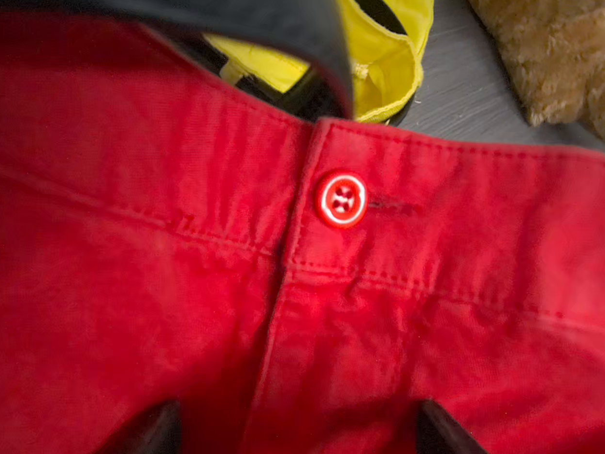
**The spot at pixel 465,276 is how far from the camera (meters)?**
0.089

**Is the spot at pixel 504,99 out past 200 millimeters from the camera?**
yes

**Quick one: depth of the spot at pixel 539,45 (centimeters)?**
33.6

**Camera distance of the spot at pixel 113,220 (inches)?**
3.3

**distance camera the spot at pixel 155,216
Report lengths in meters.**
0.085

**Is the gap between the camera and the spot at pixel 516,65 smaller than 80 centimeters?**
yes

